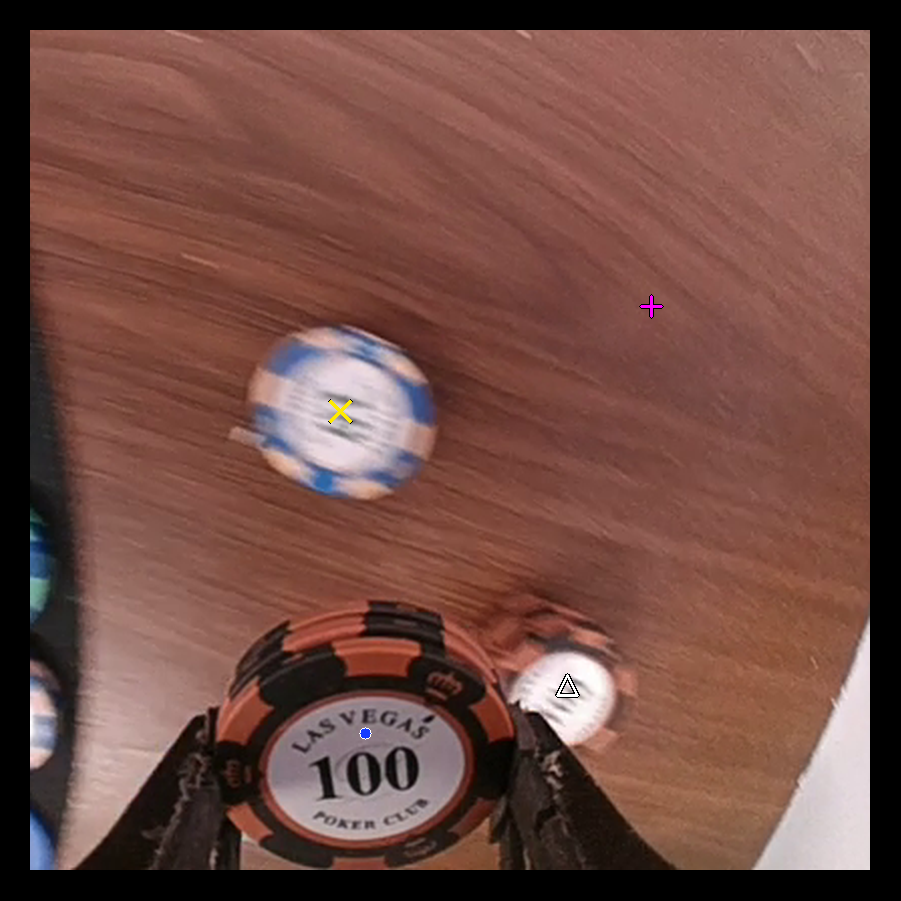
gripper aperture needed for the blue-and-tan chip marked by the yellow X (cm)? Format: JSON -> {"result_cm": 4}
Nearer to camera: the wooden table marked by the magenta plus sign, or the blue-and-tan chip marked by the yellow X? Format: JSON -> {"result": "blue-and-tan chip"}
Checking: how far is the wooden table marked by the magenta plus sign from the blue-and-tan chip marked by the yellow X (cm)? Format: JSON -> {"result_cm": 10}
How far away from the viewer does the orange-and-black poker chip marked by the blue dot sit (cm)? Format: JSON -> {"result_cm": 8}
